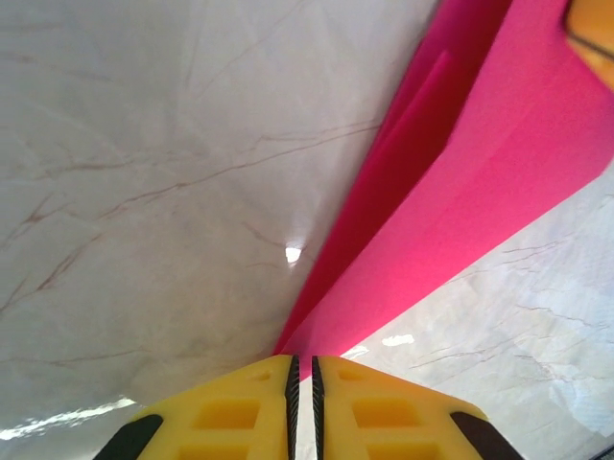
1. Using depth, how far is the surface at (x=579, y=429) from the marbled table near (x=144, y=192)? Roughly is fine. Use a full sentence.
The segment joining the surface at (x=579, y=429) and the marbled table near (x=144, y=192) has a length of 0.33 meters.
2. Using depth, how far is the surface at (x=82, y=311) from the surface at (x=368, y=152)? Roughly is fine. Use a full sentence.
The segment joining the surface at (x=82, y=311) and the surface at (x=368, y=152) has a length of 0.06 meters.
3. Using depth, how far is the surface at (x=470, y=111) from the surface at (x=366, y=136)? Roughly is fine. Use a full sentence.
The segment joining the surface at (x=470, y=111) and the surface at (x=366, y=136) has a length of 0.03 meters.
4. Using depth, how far is the surface at (x=531, y=273) from the surface at (x=421, y=38)? Roughly is fine. Use a full sentence.
The segment joining the surface at (x=531, y=273) and the surface at (x=421, y=38) has a length of 0.10 meters.
